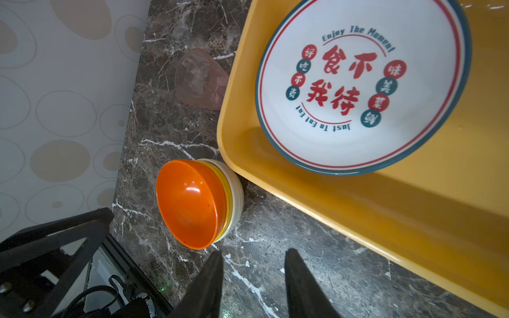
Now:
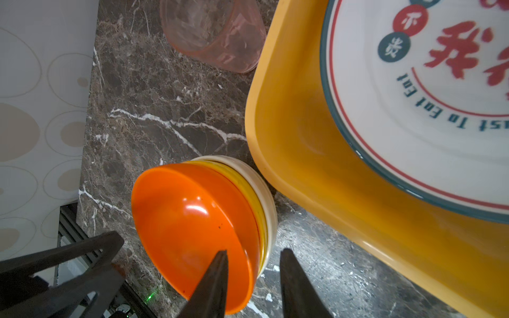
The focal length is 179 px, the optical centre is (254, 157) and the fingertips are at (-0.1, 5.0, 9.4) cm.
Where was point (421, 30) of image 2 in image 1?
[303, 84]
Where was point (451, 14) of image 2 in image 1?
[314, 76]
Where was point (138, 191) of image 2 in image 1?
[160, 178]
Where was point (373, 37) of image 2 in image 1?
[283, 88]
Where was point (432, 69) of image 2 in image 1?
[310, 102]
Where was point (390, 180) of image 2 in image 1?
[293, 162]
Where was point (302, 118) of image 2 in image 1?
[258, 135]
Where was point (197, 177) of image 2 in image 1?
[195, 166]
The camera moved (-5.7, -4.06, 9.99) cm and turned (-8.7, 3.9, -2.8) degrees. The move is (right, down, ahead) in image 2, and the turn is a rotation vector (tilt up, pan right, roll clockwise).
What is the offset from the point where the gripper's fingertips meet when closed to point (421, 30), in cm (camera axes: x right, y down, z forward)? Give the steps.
Same point in image 1: (303, 84)
Lens distortion: small
Corrected for the turn = (303, 84) rotated by (8.7, -3.9, 2.8) degrees = (298, 54)
Shift in x = 298 - 421 = -123 px
Pixels from centre = 298 - 254 = 44 px
Depth = (focal length * move right - pixels from centre * move ahead) / shift = (179 * (-5.7) - 44 * 9.99) / (-123) = (-1020.3 - 439.56) / (-123) = -1459.86 / (-123) = 11.9 cm
Right of the camera ~ 11.1 cm
Down from the camera ~ -8.0 cm
From the fingertips = (right, down, depth) - fingertips = (11.1, -8.0, 11.9) - (-0.1, 5.0, 9.4) = (11.2, -13.0, 2.5) cm
Between the fingers? no
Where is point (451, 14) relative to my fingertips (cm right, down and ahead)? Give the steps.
Same point in image 1: (314, 76)
Lens distortion: small
Corrected for the turn = (314, 76) rotated by (8.7, -3.9, 2.8) degrees = (310, 46)
Shift in x = 310 - 451 = -141 px
Pixels from centre = 310 - 254 = 56 px
Depth = (focal length * move right - pixels from centre * move ahead) / shift = (179 * (-5.7) - 56 * 9.99) / (-141) = (-1020.3 - 559.44) / (-141) = -1579.74 / (-141) = 11.2 cm
Right of the camera ~ 12.4 cm
Down from the camera ~ -8.4 cm
From the fingertips = (right, down, depth) - fingertips = (12.4, -8.4, 11.2) - (-0.1, 5.0, 9.4) = (12.5, -13.4, 1.8) cm
Between the fingers? no
